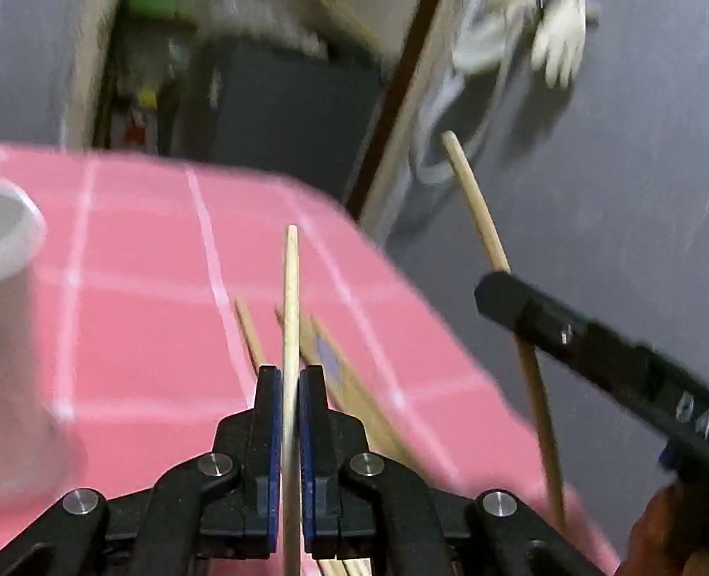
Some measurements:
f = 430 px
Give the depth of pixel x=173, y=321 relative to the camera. Pixel x=173, y=321 sits about 25.9 cm away.
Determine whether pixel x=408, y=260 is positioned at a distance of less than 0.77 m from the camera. No
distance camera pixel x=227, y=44 The depth is 104.9 cm.
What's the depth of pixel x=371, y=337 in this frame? Close to 33.2 cm.
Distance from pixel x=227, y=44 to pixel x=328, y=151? ~45.8 cm
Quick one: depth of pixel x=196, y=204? 38.2 cm from the camera.
